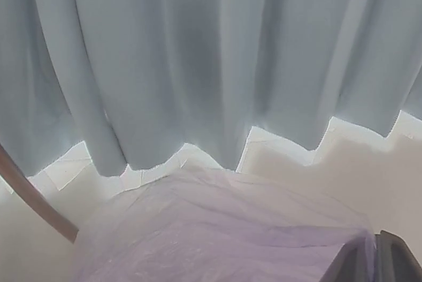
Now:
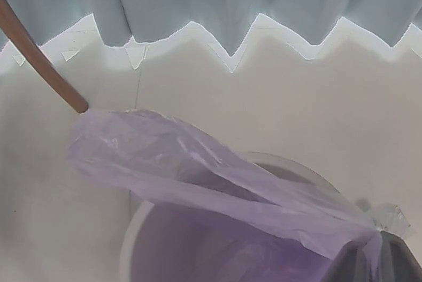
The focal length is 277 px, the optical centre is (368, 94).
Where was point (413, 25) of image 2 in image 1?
[402, 112]
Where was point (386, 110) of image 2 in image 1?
[393, 200]
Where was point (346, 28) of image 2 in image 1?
[338, 127]
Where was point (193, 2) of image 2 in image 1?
[187, 126]
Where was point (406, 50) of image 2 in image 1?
[399, 136]
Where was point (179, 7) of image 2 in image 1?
[174, 132]
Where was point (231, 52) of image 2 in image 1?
[231, 170]
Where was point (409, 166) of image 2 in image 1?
out of view
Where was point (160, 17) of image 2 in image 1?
[155, 143]
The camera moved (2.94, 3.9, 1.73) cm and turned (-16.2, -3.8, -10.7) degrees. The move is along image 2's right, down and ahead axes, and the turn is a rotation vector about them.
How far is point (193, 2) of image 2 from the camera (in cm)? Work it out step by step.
Same point in image 1: (187, 126)
Lens distortion: too large to triangulate
Depth ≈ 48.4 cm
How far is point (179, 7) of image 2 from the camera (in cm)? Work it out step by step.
Same point in image 1: (174, 132)
Lens distortion: too large to triangulate
Depth ≈ 47.4 cm
